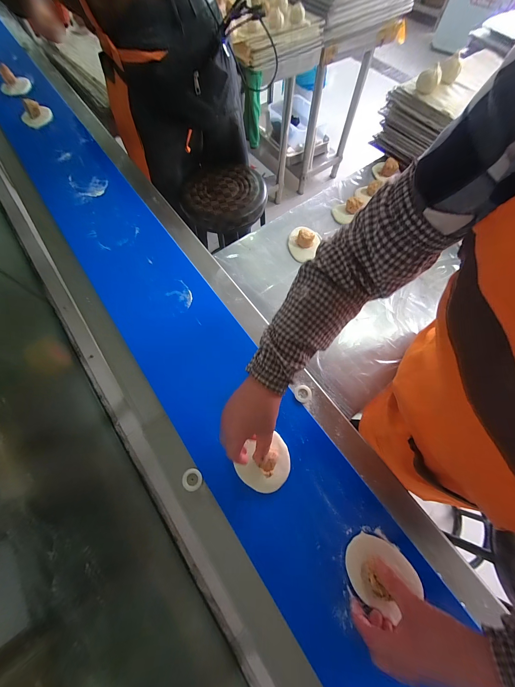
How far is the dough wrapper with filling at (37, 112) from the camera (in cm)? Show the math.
Edges: (21, 116), (53, 116)
Real size ≈ 9.8 cm
Size in the image = 53 - 21 = 32 px
Focal length ≈ 240 px
Depth = focal length * real size / size in the image = 240 * 9.8 / 32 = 73.5 cm
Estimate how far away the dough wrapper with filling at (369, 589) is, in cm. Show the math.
Edges: (359, 532), (423, 599)
Real size ≈ 12.3 cm
Size in the image = sqrt((423 - 359)^2 + (599 - 532)^2) = 93 px
Depth = focal length * real size / size in the image = 240 * 12.3 / 93 = 31.7 cm
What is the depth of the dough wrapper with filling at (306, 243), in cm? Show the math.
Edges: (310, 228), (295, 261)
Real size ≈ 8.7 cm
Size in the image = sqrt((310 - 295)^2 + (261 - 228)^2) = 36 px
Depth = focal length * real size / size in the image = 240 * 8.7 / 36 = 58.0 cm
